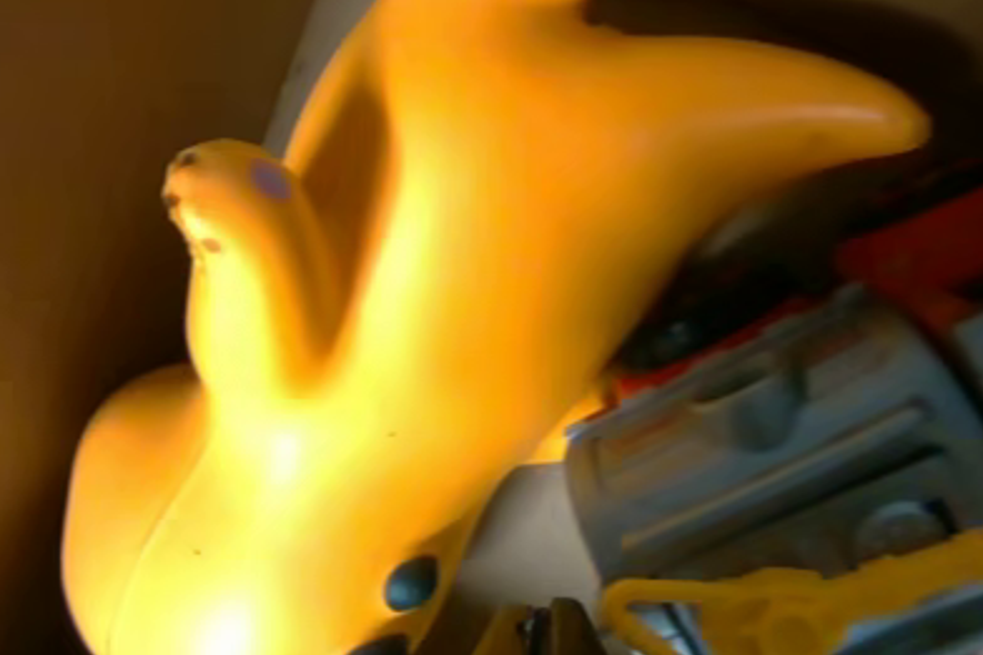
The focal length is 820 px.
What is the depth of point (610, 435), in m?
0.114
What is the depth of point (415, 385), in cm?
10.9
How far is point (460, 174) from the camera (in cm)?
10.3
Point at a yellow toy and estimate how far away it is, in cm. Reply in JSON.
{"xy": [432, 264], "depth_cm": 10.5}
